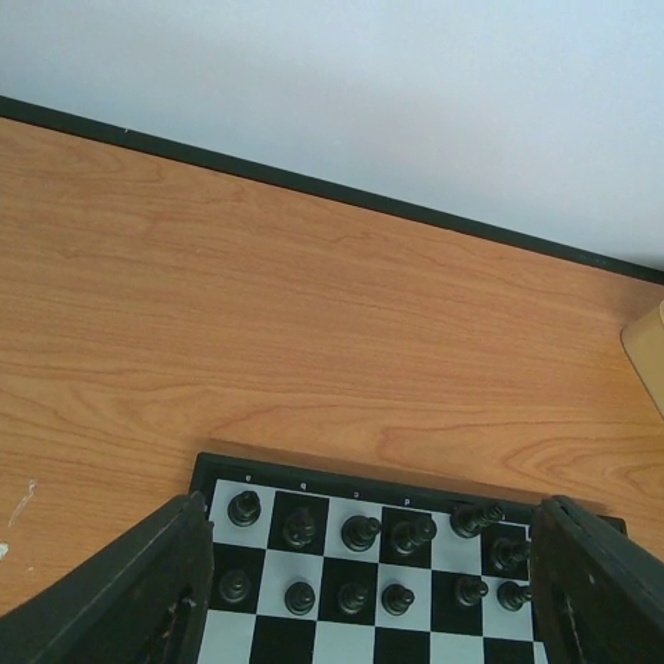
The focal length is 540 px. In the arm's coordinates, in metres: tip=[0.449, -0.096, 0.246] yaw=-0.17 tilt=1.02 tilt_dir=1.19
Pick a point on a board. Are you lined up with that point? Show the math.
Board: at (253, 630)
Where the gripper would land if lowered straight down: (241, 618)
Gap right in the picture ≈ 0.007 m
Gap up in the picture ≈ -0.005 m
Picture right, in the arm's axes = (cos(yaw), sin(yaw)) = (cos(-0.17), sin(-0.17)) = (0.986, -0.169)
Picture up, in the arm's axes = (-sin(yaw), cos(yaw)) = (0.169, 0.986)
Move = gap right × picture right + gap up × picture up = 0.007 × (0.986, -0.169) + (-0.005) × (0.169, 0.986) = (0.006, -0.006) m
Goal = tip + move = (0.449, -0.096) + (0.006, -0.006) = (0.455, -0.102) m
Distance to move = √(0.006² + (-0.006)²) = 0.008 m
Lined up (within 0.02 m)? 0.008 < 0.02, so yes
